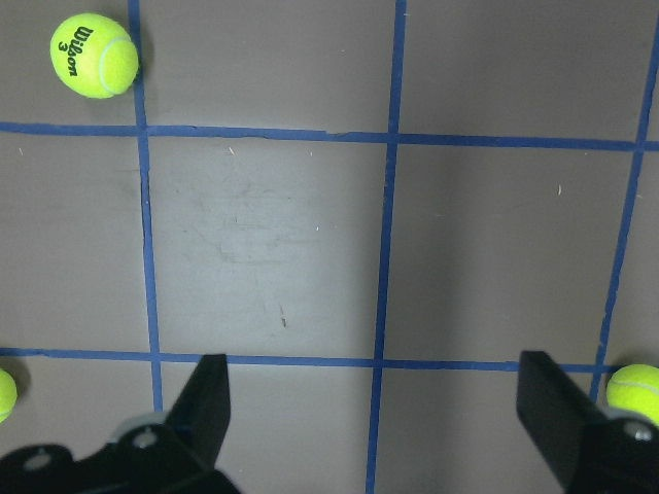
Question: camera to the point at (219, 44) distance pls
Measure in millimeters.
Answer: 439 millimeters

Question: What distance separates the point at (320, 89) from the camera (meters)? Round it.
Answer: 0.45 meters

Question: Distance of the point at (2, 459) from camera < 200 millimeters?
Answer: Yes

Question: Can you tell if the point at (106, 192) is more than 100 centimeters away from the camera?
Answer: No

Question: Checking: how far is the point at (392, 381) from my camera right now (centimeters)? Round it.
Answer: 52 centimeters

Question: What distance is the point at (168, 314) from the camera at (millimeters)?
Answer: 503 millimeters

